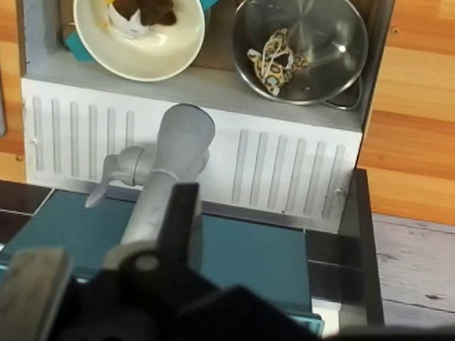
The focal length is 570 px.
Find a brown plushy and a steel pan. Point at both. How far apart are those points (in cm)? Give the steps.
Brown plushy: at (156, 6), depth: about 53.4 cm
Steel pan: at (328, 21), depth: about 53.5 cm
Difference in the image plane: about 16.1 cm
Depth difference = 53.5 - 53.4 = 0.1 cm
Straight-line distance = sqrt(difference in the image plane^2 + depth difference^2) = sqrt(16.1^2 + 0.1^2) = 16.1 cm
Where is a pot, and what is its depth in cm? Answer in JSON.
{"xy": [141, 60], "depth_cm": 55.7}
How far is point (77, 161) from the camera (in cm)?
56.4
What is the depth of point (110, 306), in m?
0.110
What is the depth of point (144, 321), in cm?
10.8
